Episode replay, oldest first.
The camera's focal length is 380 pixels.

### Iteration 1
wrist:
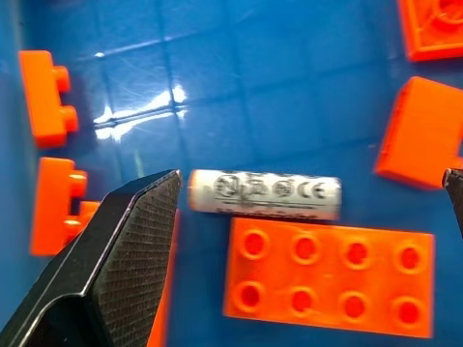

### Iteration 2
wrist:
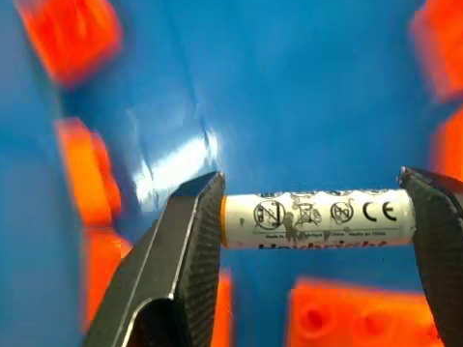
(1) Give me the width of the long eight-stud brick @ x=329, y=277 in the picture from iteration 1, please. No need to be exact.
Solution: 0.03 meters
